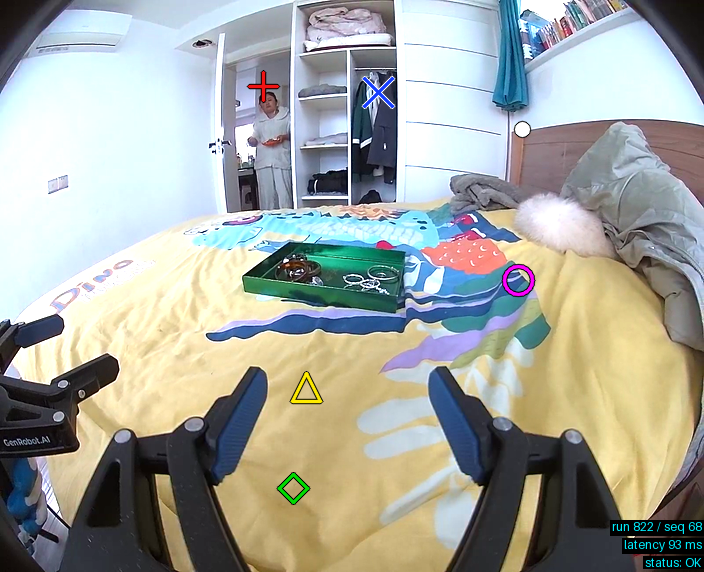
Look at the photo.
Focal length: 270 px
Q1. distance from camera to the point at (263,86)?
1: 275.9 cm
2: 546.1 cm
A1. 1

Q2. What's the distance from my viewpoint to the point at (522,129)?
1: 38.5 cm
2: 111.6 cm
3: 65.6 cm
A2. 2

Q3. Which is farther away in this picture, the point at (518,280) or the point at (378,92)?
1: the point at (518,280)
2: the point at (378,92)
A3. 2

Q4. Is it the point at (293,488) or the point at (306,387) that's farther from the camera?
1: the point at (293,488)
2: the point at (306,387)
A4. 2

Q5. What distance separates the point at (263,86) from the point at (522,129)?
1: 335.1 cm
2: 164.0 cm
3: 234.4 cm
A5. 1

